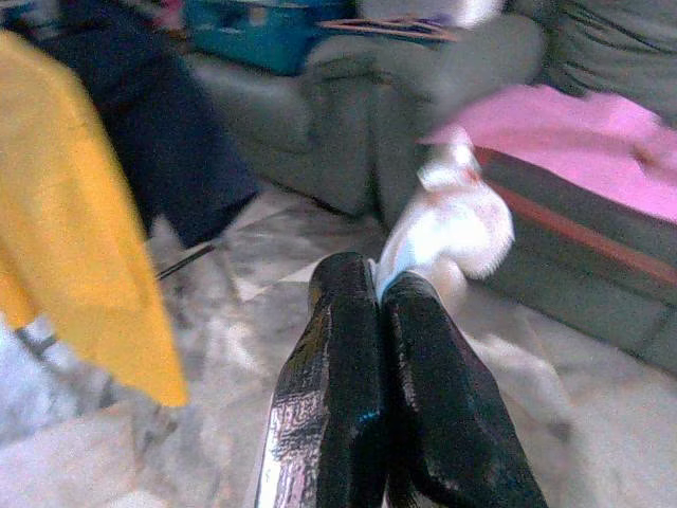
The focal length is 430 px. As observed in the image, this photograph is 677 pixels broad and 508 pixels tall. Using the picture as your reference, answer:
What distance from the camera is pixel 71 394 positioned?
0.926m

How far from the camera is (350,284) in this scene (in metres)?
0.081

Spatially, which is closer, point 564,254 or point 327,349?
point 327,349

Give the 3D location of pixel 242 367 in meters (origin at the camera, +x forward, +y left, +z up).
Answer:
(0.970, 0.224, -0.262)

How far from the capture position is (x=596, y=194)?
0.755 meters

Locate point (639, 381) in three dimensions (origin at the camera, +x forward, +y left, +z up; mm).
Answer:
(922, -655, -281)

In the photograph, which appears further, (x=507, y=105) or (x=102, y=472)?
(x=507, y=105)

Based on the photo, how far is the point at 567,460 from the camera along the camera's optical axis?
0.812 metres

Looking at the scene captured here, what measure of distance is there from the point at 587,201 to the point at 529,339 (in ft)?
1.267

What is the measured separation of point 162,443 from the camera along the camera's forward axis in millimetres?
843

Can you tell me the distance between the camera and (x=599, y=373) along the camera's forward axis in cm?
94.2

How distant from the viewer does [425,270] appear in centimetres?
9.8

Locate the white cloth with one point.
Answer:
[450, 228]

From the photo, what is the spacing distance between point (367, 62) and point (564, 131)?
1.531 ft

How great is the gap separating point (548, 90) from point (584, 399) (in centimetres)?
73.2

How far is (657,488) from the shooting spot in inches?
30.69

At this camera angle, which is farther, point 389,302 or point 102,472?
point 102,472

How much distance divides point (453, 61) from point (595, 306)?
0.617 m
